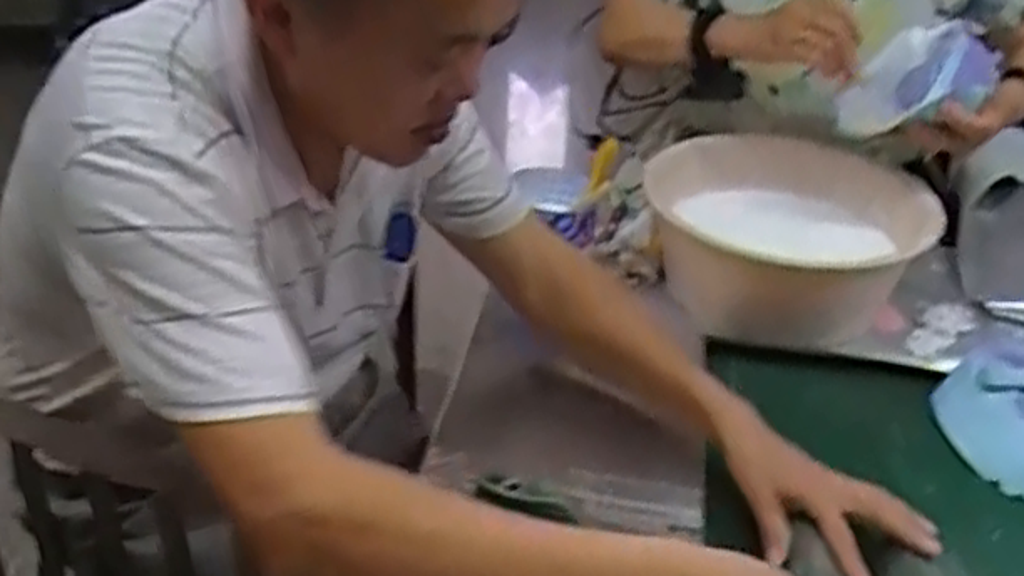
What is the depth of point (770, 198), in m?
1.10
